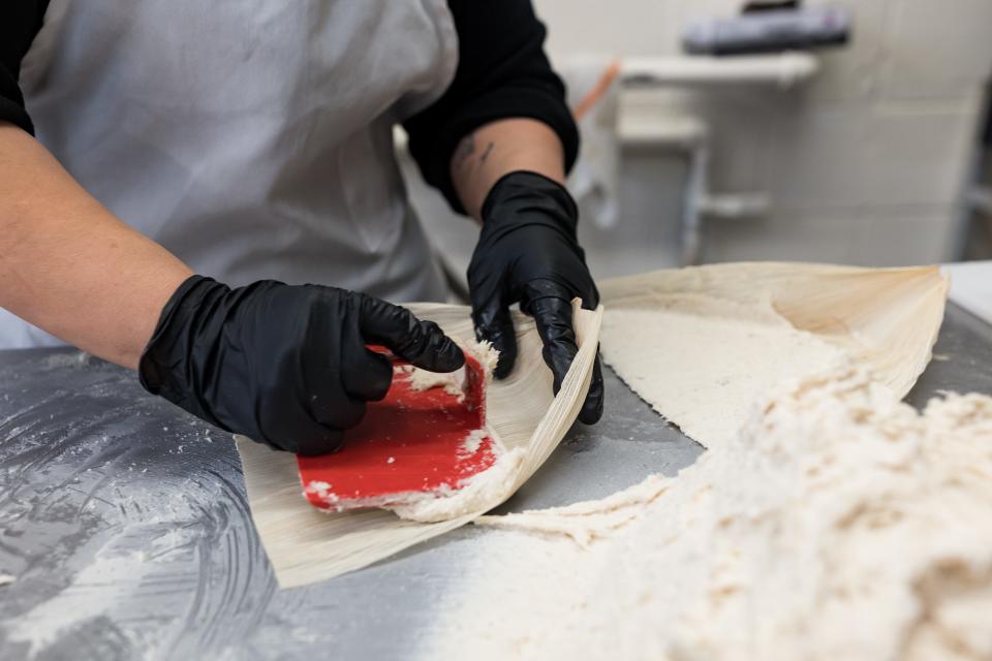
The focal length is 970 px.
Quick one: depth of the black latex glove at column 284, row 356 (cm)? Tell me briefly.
That's 46.8 cm.
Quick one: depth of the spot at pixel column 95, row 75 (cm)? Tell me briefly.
That's 57.7 cm.
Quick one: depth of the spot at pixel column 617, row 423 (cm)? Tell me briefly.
That's 54.9 cm.
